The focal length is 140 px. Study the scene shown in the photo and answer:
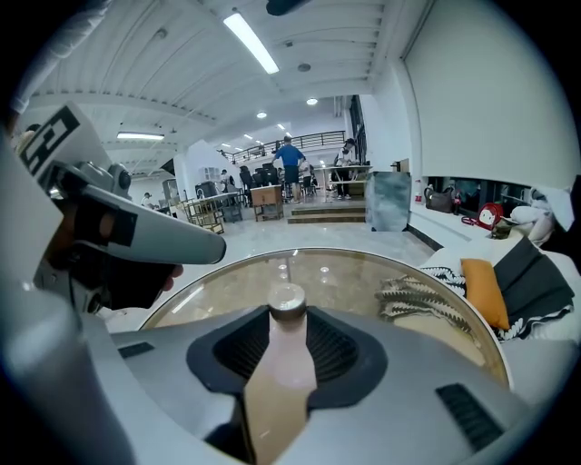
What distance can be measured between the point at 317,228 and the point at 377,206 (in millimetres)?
904

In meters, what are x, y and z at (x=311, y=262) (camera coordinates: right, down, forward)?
(0.046, 0.059, 0.297)

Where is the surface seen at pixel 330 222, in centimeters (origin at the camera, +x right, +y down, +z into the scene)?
(68.0, -22.8, 228.8)

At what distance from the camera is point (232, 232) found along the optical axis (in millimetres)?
2472

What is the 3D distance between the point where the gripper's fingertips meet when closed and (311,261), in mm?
200

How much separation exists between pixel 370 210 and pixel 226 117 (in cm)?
381.5

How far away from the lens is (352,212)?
7.997 ft

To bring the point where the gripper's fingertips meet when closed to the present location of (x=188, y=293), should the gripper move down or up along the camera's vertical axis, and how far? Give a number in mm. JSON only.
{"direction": "down", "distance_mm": 77}

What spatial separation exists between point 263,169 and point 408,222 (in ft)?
10.87

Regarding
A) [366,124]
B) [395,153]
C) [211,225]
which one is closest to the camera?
[395,153]

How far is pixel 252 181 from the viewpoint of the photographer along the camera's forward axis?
11.611ft

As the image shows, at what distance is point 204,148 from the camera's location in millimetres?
3901

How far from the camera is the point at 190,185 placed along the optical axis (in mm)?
3588

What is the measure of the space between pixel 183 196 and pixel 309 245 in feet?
15.61

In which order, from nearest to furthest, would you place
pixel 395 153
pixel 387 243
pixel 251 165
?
pixel 387 243
pixel 395 153
pixel 251 165

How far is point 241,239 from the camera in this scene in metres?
2.02

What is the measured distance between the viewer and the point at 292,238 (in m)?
1.81

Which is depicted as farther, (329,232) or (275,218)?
(275,218)

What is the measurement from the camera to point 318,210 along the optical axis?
8.713 ft

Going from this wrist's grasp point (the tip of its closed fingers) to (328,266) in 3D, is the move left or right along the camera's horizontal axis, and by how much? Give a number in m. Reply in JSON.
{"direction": "right", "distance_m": 0.085}

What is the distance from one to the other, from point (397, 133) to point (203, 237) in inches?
102.00

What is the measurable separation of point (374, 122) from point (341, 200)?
191.0 cm

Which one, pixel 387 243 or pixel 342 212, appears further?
pixel 342 212

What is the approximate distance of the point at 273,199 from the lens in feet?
9.07

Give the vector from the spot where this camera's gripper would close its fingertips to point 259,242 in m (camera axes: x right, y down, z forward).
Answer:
(-0.417, 0.035, 1.683)

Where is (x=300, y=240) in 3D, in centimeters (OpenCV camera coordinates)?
(12.3, 5.0, 171.4)
